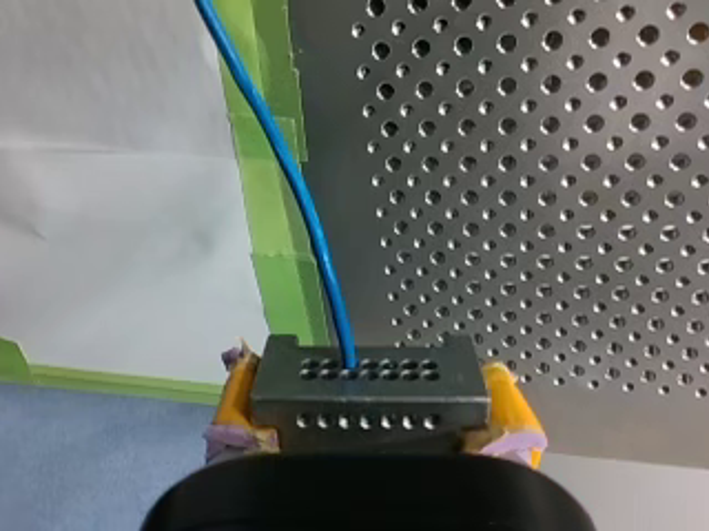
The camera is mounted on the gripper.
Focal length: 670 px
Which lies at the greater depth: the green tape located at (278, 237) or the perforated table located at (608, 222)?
The green tape.
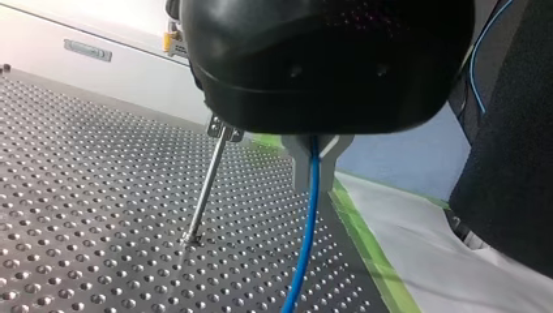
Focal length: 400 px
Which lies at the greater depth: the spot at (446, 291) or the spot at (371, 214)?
The spot at (371, 214).
